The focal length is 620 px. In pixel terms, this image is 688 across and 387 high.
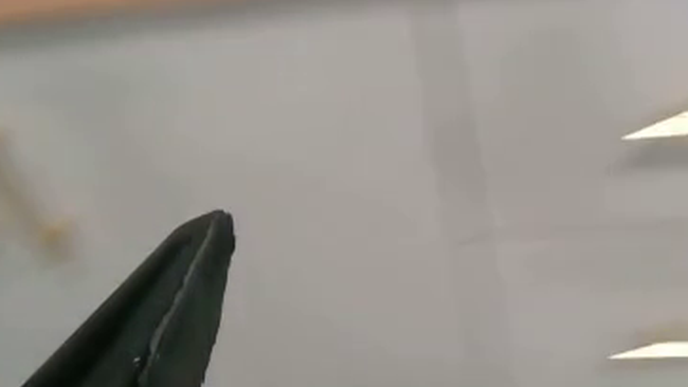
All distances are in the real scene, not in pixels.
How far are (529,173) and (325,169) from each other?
14.7 centimetres

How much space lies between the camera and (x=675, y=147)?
1.294ft

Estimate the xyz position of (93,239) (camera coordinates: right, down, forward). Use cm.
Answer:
(-20.7, 4.1, 55.0)

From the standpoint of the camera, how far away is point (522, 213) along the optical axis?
451 mm

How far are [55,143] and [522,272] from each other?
1.203 feet

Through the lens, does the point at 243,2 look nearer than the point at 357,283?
Yes

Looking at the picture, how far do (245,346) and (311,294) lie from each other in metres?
0.113

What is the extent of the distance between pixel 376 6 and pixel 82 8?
0.175 metres

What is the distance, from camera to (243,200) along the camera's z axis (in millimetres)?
490

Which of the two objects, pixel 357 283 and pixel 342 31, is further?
pixel 357 283

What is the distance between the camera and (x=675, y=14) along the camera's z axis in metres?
0.342

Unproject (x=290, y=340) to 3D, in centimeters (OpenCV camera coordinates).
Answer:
(-4.9, 14.2, 59.6)

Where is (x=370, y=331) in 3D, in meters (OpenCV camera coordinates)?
(0.025, 0.128, 0.569)

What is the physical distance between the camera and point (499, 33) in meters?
0.371

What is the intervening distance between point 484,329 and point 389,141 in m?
0.213

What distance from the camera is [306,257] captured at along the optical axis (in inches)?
20.44

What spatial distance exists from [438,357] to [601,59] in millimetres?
325

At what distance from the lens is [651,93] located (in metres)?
0.374

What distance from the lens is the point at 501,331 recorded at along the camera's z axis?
1.768 ft

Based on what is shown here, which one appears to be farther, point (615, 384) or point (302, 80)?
point (615, 384)

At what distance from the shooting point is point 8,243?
57.1 centimetres
